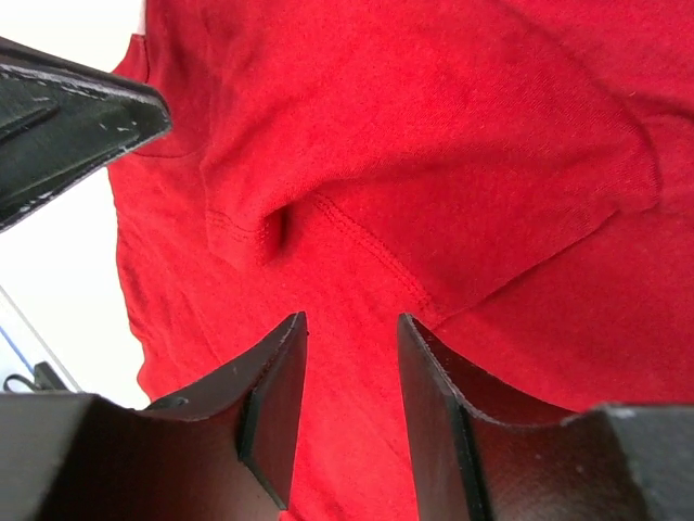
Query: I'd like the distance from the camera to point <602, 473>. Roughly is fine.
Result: 3 cm.
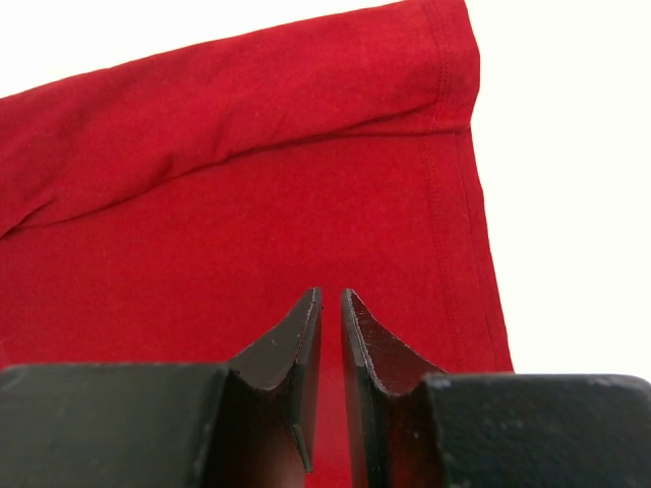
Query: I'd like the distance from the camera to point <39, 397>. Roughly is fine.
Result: 3 cm.
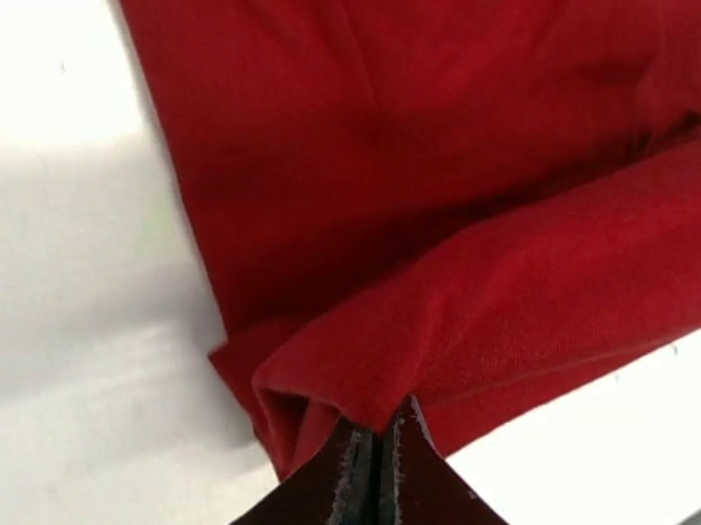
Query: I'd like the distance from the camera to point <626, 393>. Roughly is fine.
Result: 33 cm.
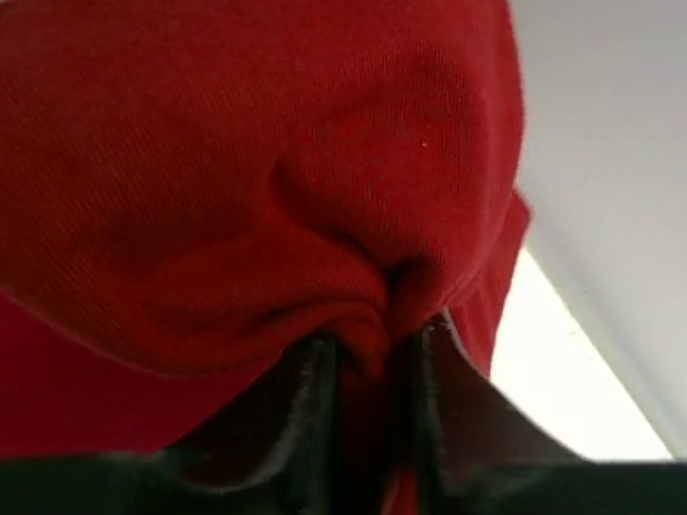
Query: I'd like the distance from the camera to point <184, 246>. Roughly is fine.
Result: 12 cm.
